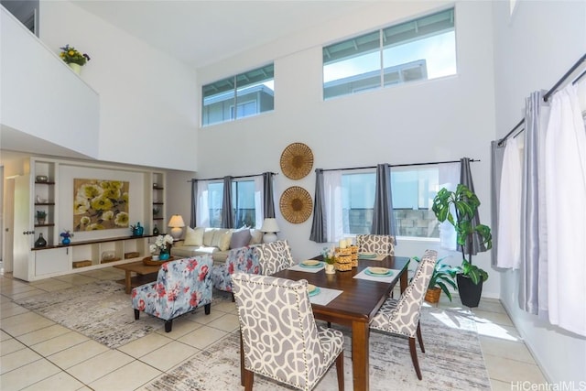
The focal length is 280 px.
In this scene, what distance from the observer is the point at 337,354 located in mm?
1933

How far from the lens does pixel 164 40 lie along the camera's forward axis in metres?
6.18

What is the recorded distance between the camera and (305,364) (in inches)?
63.4

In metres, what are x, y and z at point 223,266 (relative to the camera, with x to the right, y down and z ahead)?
(-1.01, 1.04, 4.07)

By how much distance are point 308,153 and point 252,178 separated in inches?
59.4

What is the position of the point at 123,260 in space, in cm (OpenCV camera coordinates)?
(-413, 158, 677)

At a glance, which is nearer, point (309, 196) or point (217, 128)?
point (309, 196)

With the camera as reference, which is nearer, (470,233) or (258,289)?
(258,289)

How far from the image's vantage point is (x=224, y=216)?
655 centimetres

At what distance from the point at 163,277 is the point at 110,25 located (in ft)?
18.1

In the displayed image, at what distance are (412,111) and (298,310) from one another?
424 centimetres

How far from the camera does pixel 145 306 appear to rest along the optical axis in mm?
3285

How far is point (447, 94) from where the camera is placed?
4.43 meters

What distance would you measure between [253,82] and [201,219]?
3603 mm

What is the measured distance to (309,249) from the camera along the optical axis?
5.60 metres

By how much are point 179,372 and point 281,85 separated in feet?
17.7

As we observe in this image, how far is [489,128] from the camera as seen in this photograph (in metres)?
4.14

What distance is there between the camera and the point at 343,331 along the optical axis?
3.08 m

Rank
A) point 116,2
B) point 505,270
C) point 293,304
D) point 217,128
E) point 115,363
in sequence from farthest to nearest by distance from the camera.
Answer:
point 217,128
point 116,2
point 505,270
point 115,363
point 293,304

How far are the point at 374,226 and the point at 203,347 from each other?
3.16 metres

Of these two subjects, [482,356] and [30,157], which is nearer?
[482,356]

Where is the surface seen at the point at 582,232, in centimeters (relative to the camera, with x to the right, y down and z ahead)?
(155, 20, 149)

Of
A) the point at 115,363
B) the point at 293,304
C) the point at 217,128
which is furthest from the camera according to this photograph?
the point at 217,128
